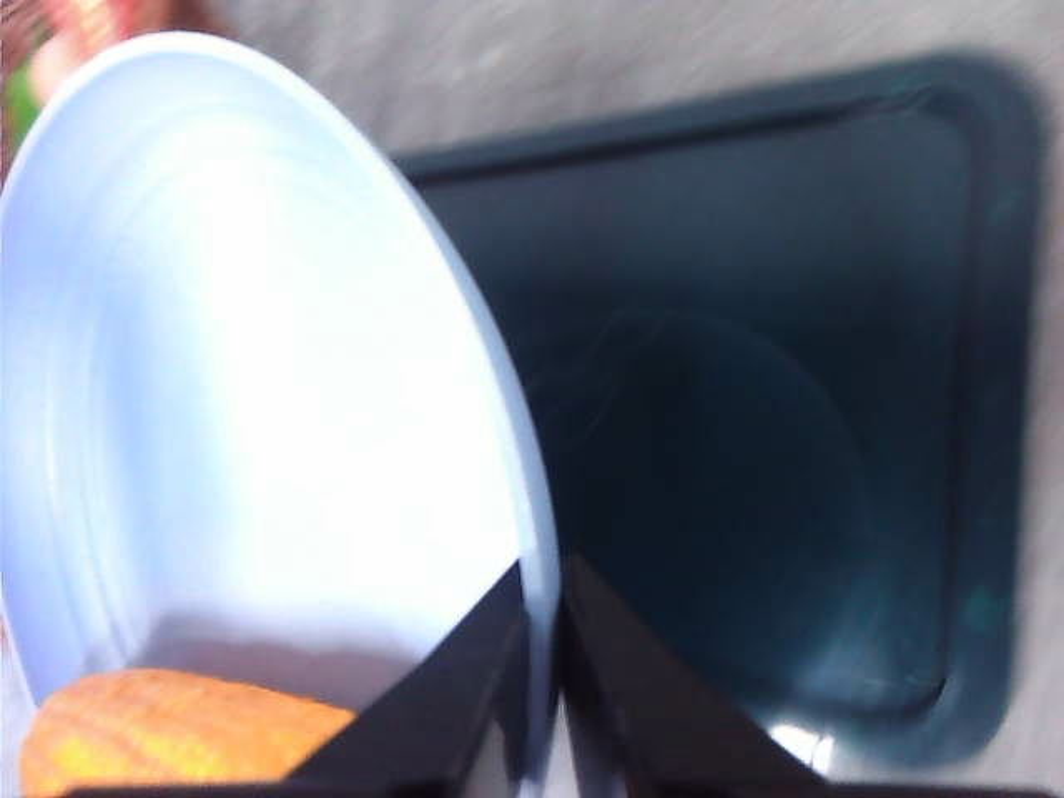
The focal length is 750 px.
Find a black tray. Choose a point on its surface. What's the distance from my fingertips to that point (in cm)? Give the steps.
Where the fingertips would meet: pixel (551, 576), depth: about 12.3 cm
Black tray: pixel (755, 295), depth: about 20.1 cm
Forward = object depth - fingertip depth = 20.1 - 12.3 = 7.8 cm
Right of the fingertips: about 5.5 cm
Down from the fingertips: about -5.7 cm
Total distance = sqrt(forward^2 + right^2 + down^2) = sqrt(7.8^2 + 5.5^2 + (-5.7)^2) = 11.1 cm
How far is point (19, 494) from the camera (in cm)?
20.9
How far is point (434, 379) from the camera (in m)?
0.137
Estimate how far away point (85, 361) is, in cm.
20.5
